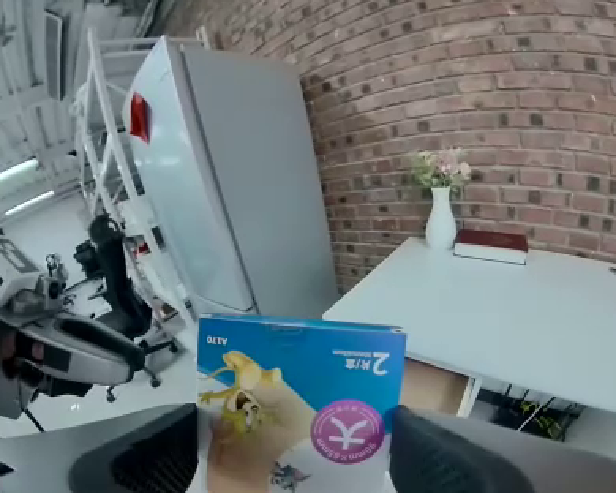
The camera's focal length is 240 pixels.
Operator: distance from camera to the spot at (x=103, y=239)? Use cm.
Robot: I'd say 127.9 centimeters.
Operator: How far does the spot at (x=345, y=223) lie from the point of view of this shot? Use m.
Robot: Depth: 1.214 meters.
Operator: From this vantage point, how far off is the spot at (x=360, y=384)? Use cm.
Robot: The spot at (x=360, y=384) sits about 7.5 centimeters away.
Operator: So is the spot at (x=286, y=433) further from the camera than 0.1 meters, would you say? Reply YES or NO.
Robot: NO.
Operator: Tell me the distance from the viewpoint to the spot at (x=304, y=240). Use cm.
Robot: Somewhere near 105.2 centimeters.
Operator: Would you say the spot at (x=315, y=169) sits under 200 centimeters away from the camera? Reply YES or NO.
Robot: YES.
